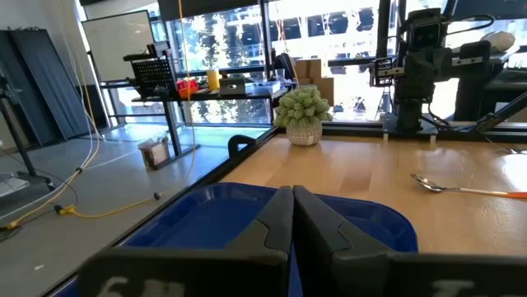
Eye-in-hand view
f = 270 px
Q1. Quick sanity check: is the tray @ column 207, row 218 closer than 25 cm to the end effector tips? (Y/N)
A1. N

